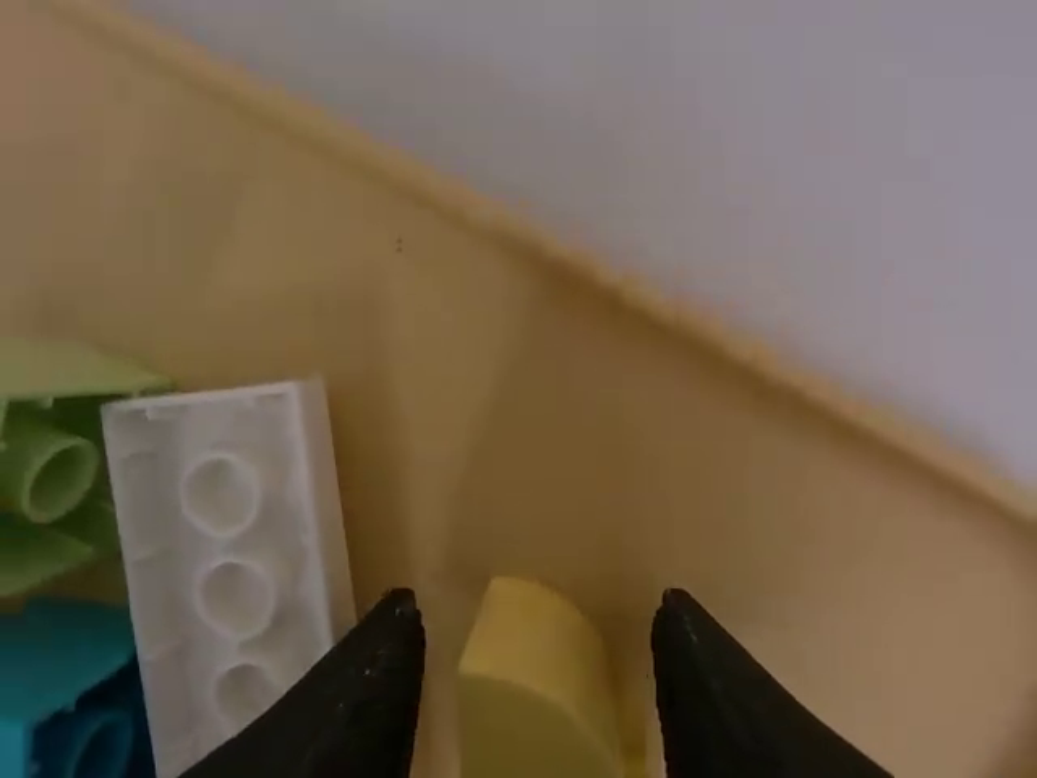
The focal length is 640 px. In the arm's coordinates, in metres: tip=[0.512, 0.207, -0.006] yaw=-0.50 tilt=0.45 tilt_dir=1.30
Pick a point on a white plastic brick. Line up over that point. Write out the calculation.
White plastic brick: pixel (235, 551)
Spot straight below the gripper: (535, 624)
Error right in the picture ≈ -0.045 m
Error up in the picture ≈ 0.011 m
Picture right, in the arm's axes = (cos(yaw), sin(yaw)) = (cos(-0.50), sin(-0.50)) = (0.878, -0.479)
Picture up, in the arm's axes = (-sin(yaw), cos(yaw)) = (0.479, 0.878)
Move = error right · picture right + error up · picture up = -0.045 · (0.878, -0.479) + 0.011 · (0.479, 0.878) = (-0.034, 0.031) m
Goal = tip + move = (0.512, 0.207) + (-0.034, 0.031) = (0.478, 0.238) m
Distance to move = √((-0.034)² + 0.031²) = 0.046 m
Lined up to begin with (within 0.02 m)? 0.046 ≥ 0.02, so no
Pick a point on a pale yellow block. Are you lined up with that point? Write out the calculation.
Pale yellow block: pixel (533, 683)
Spot straight below the gripper: (535, 624)
Error right in the picture ≈ 0.001 m
Error up in the picture ≈ 0.000 m
Picture right, in the arm's axes = (cos(yaw), sin(yaw)) = (cos(-0.50), sin(-0.50)) = (0.878, -0.479)
Picture up, in the arm's axes = (-sin(yaw), cos(yaw)) = (0.479, 0.878)
Move = error right · picture right + error up · picture up = 0.001 · (0.878, -0.479) + 0.000 · (0.479, 0.878) = (0.001, 0.000) m
Goal = tip + move = (0.512, 0.207) + (0.001, 0.000) = (0.513, 0.207) m
Distance to move = √(0.001² + 0.000²) = 0.001 m
Lined up (within 0.02 m)? 0.001 < 0.02, so yes
